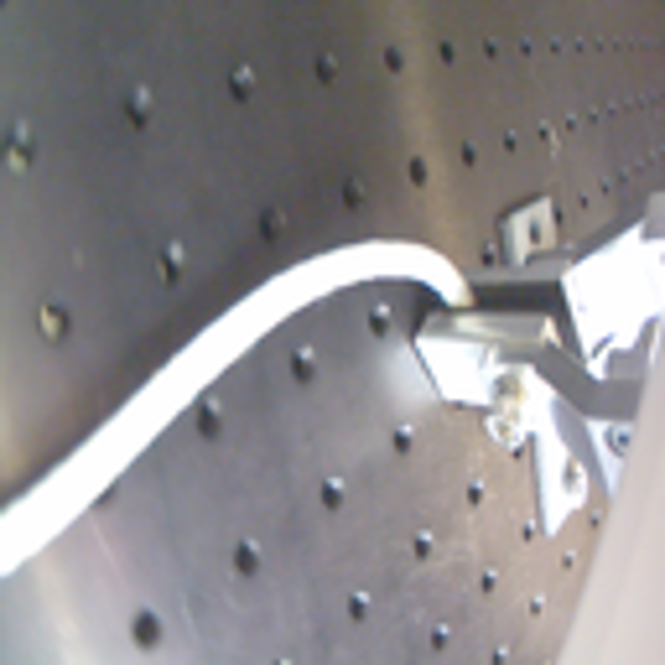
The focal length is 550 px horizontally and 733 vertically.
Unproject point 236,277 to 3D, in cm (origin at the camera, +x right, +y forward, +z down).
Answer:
(-1.9, 11.5, -0.9)

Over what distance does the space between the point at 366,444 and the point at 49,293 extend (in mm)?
78

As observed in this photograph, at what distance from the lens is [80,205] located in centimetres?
9.5

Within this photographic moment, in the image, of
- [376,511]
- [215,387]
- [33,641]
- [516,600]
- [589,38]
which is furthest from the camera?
[589,38]

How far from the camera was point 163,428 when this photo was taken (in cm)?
10.4

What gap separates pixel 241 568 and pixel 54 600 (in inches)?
1.58

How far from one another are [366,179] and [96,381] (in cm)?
7.6

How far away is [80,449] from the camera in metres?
0.094

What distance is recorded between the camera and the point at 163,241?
105 millimetres

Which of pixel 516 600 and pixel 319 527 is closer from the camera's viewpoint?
pixel 319 527

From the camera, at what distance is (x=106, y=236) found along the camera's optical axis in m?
0.098

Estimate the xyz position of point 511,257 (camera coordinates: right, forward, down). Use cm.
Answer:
(5.9, 17.2, -1.9)

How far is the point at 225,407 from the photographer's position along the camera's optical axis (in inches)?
4.43

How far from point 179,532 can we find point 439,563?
0.260ft

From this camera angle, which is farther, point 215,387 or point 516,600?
point 516,600

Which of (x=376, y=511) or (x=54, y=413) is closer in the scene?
(x=54, y=413)

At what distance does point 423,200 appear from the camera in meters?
0.150

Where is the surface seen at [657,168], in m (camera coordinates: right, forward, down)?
(0.187, 0.275, -0.072)

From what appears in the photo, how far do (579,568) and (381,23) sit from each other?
0.570 ft

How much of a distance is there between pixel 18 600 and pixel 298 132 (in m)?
0.095

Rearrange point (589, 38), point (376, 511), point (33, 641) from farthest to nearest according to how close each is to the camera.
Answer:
point (589, 38), point (376, 511), point (33, 641)

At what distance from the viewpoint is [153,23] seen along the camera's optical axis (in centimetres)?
10.3

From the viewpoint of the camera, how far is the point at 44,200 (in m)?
0.090
